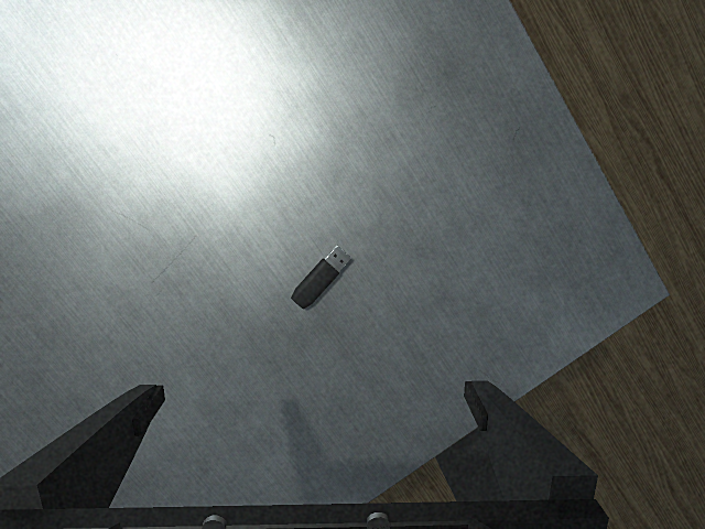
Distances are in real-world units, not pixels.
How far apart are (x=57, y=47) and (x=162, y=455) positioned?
9.99 inches

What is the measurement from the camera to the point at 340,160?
0.881 feet

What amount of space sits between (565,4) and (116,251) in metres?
1.309

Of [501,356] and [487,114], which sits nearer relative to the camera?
[487,114]

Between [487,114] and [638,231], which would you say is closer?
[487,114]

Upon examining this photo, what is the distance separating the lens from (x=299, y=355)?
283mm

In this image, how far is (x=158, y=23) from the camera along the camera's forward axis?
0.813ft

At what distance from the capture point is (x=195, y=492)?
0.950 feet

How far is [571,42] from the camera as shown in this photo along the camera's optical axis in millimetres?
1153

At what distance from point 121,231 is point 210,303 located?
0.068 metres

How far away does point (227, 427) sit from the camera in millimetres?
285

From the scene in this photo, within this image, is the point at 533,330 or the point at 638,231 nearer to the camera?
the point at 533,330

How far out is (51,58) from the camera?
0.245 m

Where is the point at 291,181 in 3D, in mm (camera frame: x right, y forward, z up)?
(-38, 267, 51)

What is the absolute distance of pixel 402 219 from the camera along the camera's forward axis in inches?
10.92

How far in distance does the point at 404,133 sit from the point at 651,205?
1275mm

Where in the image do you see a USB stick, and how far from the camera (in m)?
[320,278], 0.269 m

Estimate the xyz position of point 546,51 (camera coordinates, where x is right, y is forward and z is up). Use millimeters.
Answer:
(516, 1150, 565)
